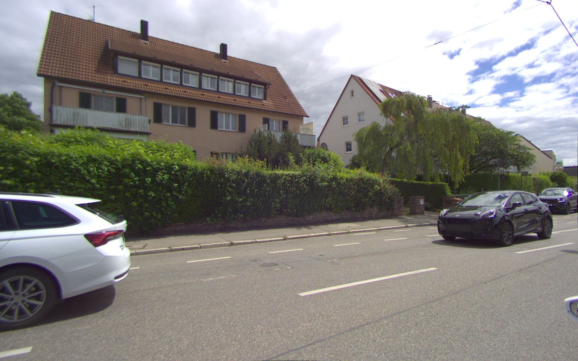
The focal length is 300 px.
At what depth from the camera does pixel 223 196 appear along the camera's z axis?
10251 mm

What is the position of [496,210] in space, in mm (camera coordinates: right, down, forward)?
(5660, 734, 8187)

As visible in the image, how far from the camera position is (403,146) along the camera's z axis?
51.6ft

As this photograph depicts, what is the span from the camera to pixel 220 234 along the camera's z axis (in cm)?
933

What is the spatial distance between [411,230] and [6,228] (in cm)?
1120

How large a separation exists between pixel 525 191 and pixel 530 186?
2.20 metres

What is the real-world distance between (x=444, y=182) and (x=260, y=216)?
47.3 feet

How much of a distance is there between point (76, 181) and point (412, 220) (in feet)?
42.5

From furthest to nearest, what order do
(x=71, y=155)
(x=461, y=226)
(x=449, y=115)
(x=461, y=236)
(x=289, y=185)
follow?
(x=449, y=115)
(x=289, y=185)
(x=461, y=236)
(x=461, y=226)
(x=71, y=155)

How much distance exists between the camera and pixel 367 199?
14.1 metres

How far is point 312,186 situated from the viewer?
1234 centimetres

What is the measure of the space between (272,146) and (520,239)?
11.6m

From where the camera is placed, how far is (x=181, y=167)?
31.2 ft

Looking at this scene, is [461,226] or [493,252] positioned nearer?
[493,252]

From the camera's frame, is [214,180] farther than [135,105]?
No

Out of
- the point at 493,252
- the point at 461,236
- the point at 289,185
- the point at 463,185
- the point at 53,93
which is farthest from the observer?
the point at 463,185

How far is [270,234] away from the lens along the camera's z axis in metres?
9.82

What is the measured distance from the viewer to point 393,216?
15.0m

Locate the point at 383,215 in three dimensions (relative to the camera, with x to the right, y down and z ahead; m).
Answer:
(4.69, 1.60, 15.13)

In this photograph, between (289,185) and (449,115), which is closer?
(289,185)

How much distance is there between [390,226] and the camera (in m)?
12.4

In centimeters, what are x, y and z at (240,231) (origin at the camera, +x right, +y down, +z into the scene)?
(-171, 158, 1005)

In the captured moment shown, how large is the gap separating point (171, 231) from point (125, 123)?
936 centimetres
